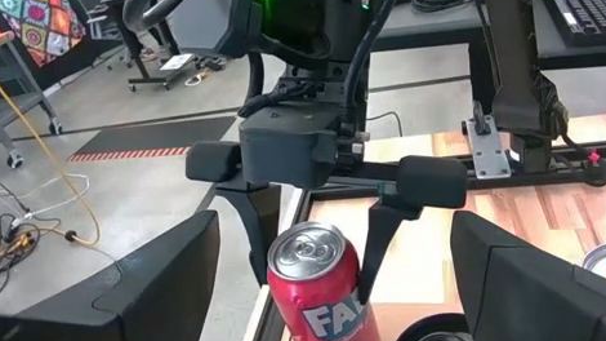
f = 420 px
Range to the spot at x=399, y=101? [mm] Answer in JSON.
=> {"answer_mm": 2722}
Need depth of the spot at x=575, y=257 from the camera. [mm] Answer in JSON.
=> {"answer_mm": 533}
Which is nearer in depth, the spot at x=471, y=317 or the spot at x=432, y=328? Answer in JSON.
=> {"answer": "spot at x=471, y=317"}
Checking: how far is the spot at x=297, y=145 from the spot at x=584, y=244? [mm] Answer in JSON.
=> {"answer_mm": 506}
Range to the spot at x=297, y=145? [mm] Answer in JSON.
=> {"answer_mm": 211}
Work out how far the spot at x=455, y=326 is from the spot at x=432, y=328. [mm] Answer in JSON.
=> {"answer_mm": 10}
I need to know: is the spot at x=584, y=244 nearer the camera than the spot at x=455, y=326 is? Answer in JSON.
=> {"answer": false}
